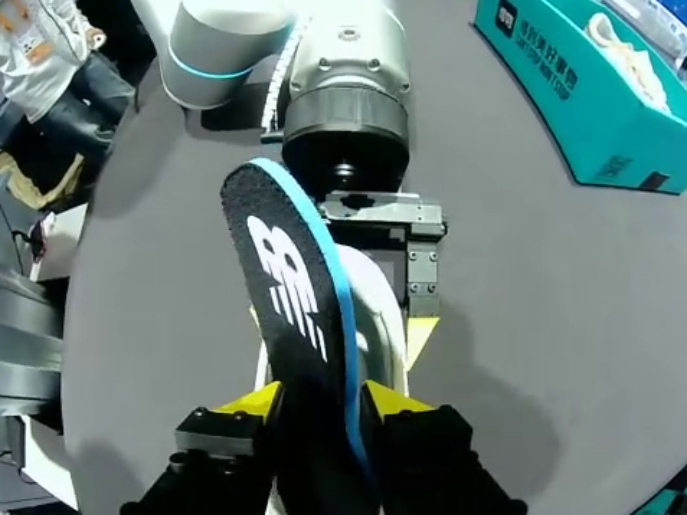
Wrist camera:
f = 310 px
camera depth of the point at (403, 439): 0.08 m
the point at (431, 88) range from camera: 0.33 m
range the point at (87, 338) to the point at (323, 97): 0.34 m
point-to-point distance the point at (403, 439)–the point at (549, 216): 0.28 m
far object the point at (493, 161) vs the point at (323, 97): the point at (493, 161)
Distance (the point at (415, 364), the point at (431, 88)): 0.32 m
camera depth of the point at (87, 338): 0.24 m
